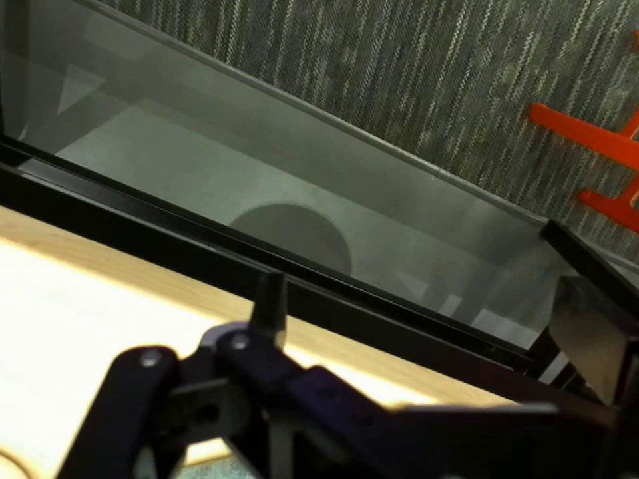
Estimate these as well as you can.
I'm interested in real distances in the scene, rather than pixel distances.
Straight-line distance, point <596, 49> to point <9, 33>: 140.2 cm.
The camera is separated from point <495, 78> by 117.1 cm.
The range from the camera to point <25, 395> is 32.7 cm.
